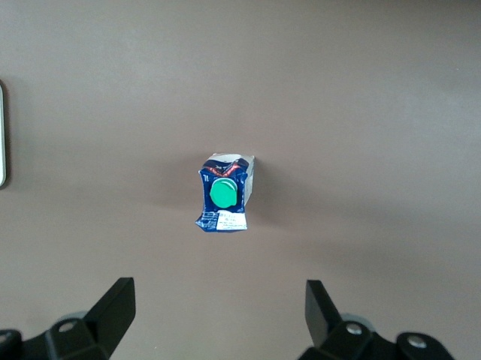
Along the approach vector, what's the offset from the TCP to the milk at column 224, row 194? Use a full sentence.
The gripper's remaining advance to be level with the milk at column 224, row 194 is 165 millimeters.
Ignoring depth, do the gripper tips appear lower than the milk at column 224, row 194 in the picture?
Yes.
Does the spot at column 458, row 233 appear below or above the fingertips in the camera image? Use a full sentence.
In the camera image, the spot at column 458, row 233 is above the fingertips.
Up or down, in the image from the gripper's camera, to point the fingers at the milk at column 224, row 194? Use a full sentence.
Per the wrist feed, pointing the jaws at the milk at column 224, row 194 needs a move up.
